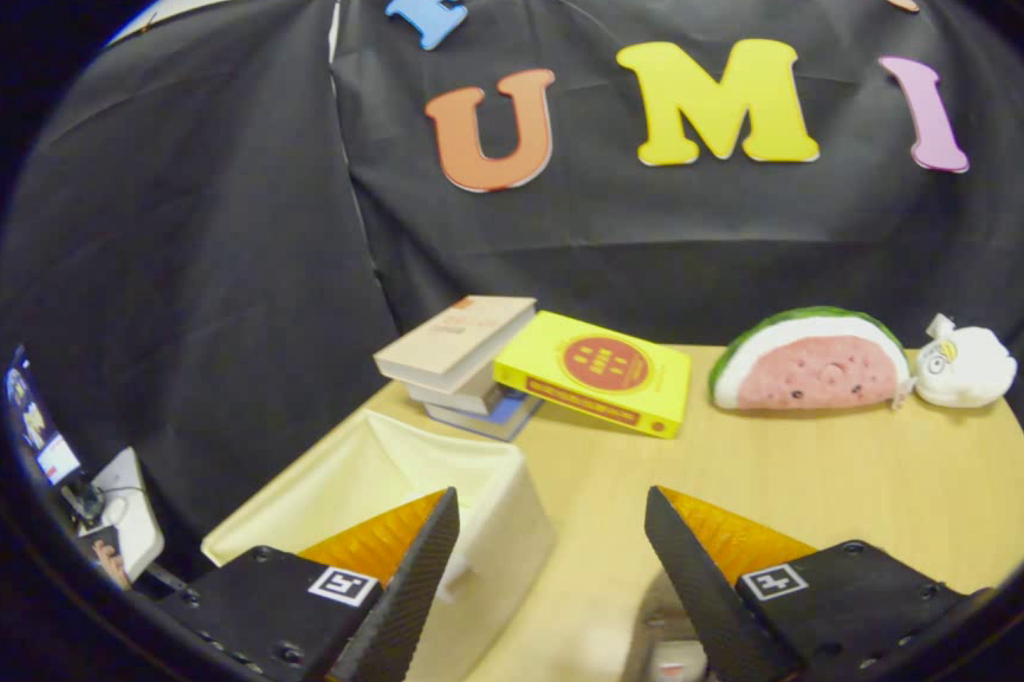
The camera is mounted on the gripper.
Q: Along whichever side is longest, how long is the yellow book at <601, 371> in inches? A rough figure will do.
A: 10
